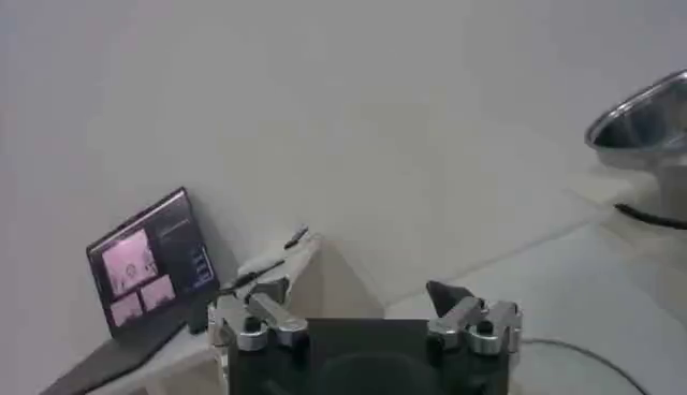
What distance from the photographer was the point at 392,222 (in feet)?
2.463

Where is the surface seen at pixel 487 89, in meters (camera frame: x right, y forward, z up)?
(0.260, 0.638, 0.204)

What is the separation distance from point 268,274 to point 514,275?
45.6cm

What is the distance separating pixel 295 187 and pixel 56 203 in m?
0.749

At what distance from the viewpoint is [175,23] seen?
2.577 ft

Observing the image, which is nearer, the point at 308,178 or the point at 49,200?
the point at 308,178

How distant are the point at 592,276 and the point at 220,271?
2.577ft

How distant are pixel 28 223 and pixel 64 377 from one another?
0.538 meters

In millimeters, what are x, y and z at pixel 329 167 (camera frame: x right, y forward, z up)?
(-33, 763, 74)

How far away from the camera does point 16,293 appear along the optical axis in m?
1.156

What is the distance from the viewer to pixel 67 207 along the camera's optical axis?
100.3 centimetres

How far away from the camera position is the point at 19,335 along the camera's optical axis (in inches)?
47.59

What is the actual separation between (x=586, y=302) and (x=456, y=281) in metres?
0.254

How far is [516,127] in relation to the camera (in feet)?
2.101

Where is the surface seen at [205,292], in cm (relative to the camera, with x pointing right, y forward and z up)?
(-33.0, 84.0, -21.4)

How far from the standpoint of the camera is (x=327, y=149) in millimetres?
754

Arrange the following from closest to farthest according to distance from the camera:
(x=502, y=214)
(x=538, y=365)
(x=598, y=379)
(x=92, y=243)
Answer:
(x=598, y=379)
(x=538, y=365)
(x=502, y=214)
(x=92, y=243)

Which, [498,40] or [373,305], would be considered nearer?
[498,40]

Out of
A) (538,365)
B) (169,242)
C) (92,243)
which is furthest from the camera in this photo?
(92,243)

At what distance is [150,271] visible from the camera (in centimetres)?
90.4

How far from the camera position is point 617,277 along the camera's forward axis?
19.40 inches

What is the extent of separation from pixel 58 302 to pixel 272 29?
42.32 inches

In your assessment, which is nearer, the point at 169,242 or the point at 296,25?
the point at 296,25
